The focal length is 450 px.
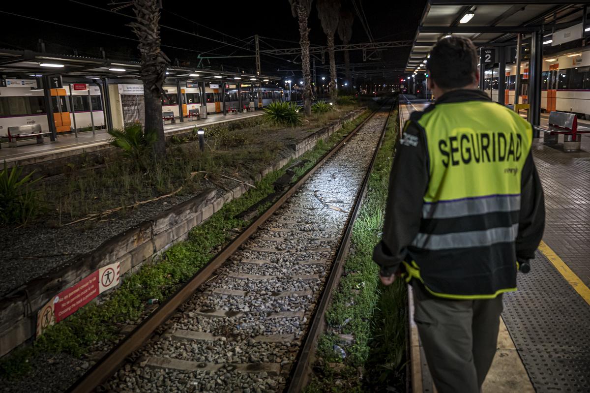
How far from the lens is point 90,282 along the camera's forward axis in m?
4.83

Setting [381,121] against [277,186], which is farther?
[381,121]

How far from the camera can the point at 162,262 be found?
6148mm

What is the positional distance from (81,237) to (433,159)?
5349mm

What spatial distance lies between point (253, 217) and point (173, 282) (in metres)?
2.86

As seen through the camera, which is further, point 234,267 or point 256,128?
point 256,128

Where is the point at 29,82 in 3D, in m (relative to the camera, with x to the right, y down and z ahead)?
(-11.46, -4.93, 19.45)

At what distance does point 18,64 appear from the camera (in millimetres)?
16109

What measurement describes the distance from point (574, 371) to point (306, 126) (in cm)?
1958

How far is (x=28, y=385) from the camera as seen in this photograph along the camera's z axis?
3.58m

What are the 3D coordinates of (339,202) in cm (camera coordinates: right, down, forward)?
(92, 12, 924)

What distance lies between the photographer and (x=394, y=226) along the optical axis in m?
2.07

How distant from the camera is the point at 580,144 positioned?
12.6 m

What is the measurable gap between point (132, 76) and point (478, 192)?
25.0 m

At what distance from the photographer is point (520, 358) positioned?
3289mm

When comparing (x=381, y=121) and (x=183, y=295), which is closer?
(x=183, y=295)

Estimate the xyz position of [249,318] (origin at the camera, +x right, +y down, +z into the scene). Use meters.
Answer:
(-0.47, 1.25, 4.62)

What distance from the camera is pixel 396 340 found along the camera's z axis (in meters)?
4.02

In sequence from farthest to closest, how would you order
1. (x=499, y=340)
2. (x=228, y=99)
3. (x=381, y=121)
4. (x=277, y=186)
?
(x=228, y=99), (x=381, y=121), (x=277, y=186), (x=499, y=340)

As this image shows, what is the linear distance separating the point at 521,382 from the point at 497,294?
4.20 feet

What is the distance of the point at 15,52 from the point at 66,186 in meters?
7.65

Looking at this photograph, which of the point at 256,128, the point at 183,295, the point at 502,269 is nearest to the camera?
the point at 502,269

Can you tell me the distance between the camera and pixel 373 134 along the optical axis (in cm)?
2194
